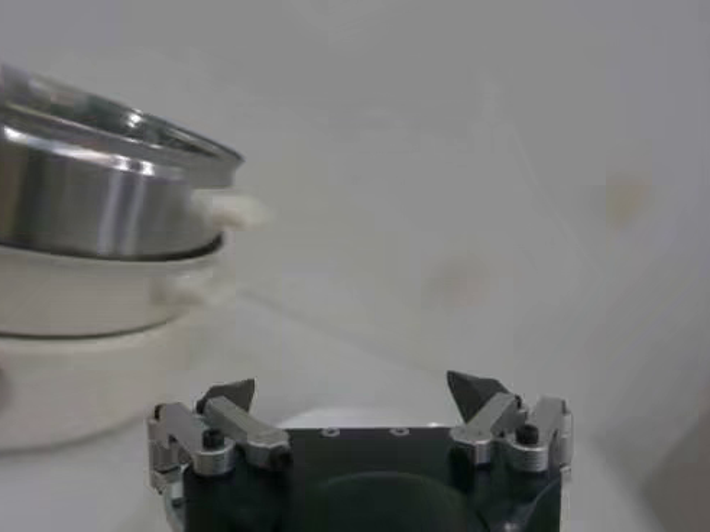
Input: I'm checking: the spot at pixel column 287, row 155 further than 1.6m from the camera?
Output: no
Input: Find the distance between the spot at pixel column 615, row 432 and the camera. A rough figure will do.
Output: roughly 0.67m
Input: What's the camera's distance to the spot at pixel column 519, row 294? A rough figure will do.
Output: roughly 0.66m
